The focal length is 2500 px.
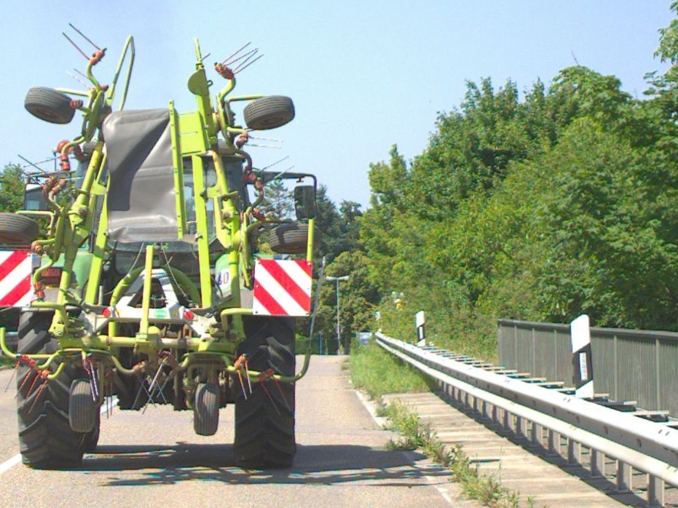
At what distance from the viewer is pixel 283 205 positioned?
61.7ft

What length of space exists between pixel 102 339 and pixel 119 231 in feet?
2.73

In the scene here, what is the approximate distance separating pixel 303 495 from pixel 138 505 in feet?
4.72

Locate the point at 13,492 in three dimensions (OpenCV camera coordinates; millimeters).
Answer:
(-2453, 1785, 18716)

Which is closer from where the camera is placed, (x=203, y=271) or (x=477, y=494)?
(x=477, y=494)

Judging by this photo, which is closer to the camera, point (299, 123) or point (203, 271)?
point (299, 123)

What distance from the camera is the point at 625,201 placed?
85.7ft

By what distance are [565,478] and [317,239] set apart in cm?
264

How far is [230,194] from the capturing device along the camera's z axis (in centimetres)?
1890

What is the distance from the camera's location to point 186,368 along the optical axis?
803 inches

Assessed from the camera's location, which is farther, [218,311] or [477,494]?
[218,311]

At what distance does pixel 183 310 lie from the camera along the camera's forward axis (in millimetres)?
18788

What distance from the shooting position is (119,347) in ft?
60.9

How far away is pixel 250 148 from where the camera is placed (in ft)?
62.4

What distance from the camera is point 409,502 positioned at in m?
17.8

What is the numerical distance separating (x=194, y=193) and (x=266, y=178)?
115 cm

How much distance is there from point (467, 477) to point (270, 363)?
2.69 meters

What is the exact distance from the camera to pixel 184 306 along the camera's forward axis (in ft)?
62.1

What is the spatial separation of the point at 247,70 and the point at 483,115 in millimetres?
42684

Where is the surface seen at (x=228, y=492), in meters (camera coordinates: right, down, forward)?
(-0.83, 1.77, 18.61)

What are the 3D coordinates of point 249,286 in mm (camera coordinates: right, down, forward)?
(-718, 259, 19942)
